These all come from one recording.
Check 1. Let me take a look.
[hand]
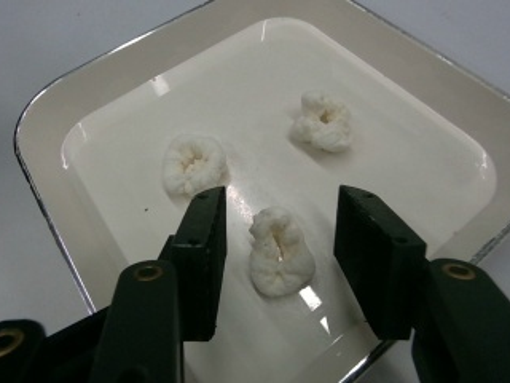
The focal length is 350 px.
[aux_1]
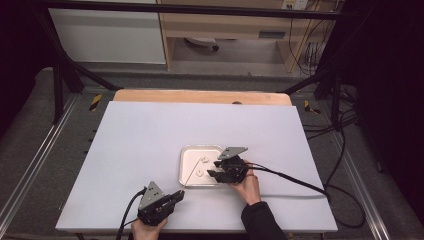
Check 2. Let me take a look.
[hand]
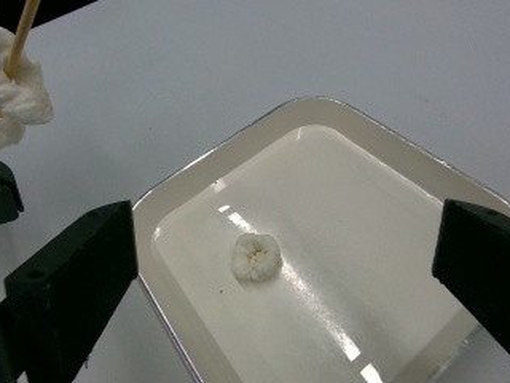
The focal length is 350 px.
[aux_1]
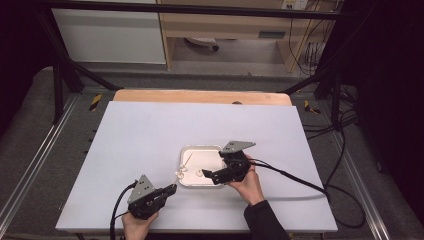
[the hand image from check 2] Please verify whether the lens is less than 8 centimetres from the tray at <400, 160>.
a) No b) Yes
a)
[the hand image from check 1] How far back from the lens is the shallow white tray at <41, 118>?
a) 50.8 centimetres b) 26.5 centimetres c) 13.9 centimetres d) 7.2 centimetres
c)
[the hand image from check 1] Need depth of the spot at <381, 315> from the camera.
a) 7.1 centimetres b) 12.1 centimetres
a)
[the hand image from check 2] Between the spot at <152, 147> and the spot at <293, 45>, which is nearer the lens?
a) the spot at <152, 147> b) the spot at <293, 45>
a)
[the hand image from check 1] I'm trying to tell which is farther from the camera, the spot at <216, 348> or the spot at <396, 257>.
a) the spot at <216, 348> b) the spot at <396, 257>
a)
